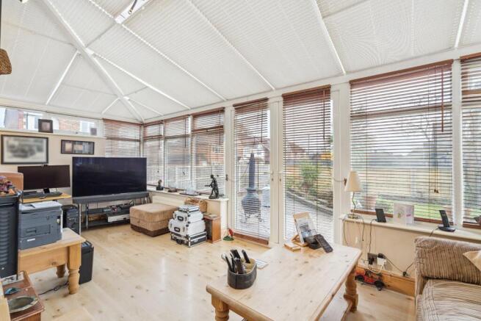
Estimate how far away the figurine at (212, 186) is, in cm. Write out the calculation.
Edges: (210, 174), (216, 198)
Real span ≈ 39.7 cm
Span in the image = √((216 − 210)² + (198 − 174)²) = 25 px
Focal length ≈ 210 px
Depth = focal length × real span ÷ span in the image = 210 × 39.7 ÷ 25 = 333.5 cm
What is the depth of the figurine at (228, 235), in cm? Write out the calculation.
Edges: (228, 227), (228, 241)
Real span ≈ 20.4 cm
Span in the image = 241 − 227 = 14 px
Depth = focal length × real span ÷ span in the image = 210 × 20.4 ÷ 14 = 306.0 cm
